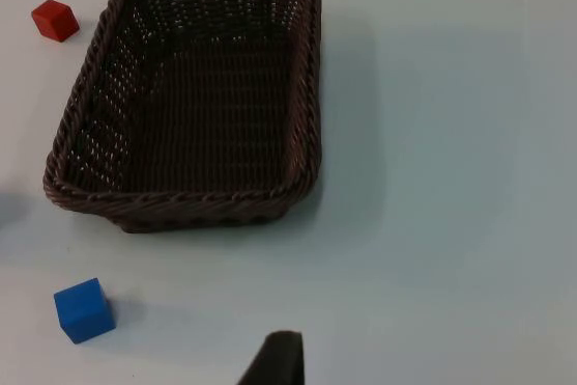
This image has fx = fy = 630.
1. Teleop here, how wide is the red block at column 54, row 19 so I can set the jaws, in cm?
approximately 3.8 centimeters
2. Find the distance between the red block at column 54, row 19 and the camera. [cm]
approximately 63.7 centimeters
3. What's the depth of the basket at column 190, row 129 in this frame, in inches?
approximately 21.8 inches
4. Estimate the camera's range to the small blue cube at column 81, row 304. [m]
approximately 0.420 meters
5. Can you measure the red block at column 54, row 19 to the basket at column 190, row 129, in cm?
approximately 21.1 centimeters
